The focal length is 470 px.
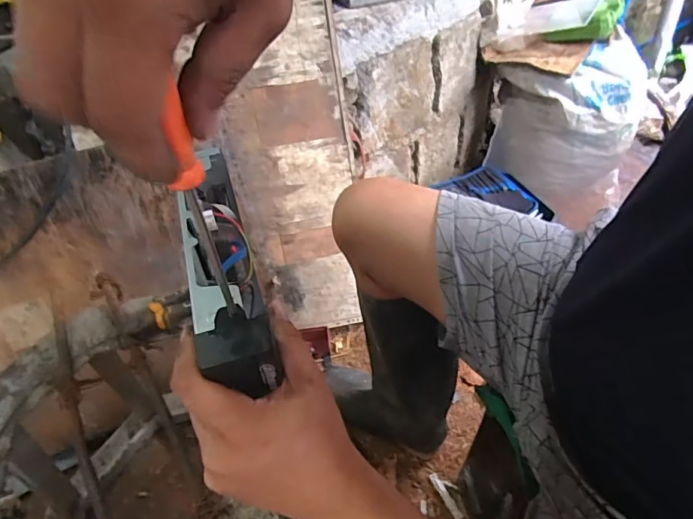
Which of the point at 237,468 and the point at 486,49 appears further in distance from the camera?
the point at 486,49

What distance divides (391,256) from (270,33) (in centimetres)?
41.7

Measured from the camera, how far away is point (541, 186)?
135.8 centimetres

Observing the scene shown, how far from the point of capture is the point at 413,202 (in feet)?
1.82

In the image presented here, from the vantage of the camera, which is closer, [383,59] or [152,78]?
[152,78]

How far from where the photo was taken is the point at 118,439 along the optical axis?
84.2cm

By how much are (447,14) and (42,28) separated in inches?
41.67

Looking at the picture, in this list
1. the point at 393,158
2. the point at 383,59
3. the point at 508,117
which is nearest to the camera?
the point at 383,59

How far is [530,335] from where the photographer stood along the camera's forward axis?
0.48m

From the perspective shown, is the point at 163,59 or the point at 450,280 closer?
the point at 163,59

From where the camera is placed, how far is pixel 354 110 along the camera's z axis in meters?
1.00

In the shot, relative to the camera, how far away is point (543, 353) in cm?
43.0

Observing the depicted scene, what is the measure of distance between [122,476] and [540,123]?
4.085 ft

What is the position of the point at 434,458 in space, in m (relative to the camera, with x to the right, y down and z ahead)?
(0.155, 0.349, 0.816)

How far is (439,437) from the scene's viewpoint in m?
0.77

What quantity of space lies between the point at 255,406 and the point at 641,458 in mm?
235

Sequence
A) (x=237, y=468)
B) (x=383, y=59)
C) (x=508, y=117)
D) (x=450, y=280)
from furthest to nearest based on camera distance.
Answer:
1. (x=508, y=117)
2. (x=383, y=59)
3. (x=450, y=280)
4. (x=237, y=468)

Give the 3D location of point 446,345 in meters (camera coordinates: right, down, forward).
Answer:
(0.124, 0.108, 0.580)

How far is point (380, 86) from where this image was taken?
986 mm

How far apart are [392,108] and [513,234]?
621mm

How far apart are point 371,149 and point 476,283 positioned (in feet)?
2.10

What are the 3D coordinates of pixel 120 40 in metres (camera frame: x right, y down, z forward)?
(-0.063, -0.061, 0.130)

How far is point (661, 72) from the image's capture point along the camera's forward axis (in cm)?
226.7
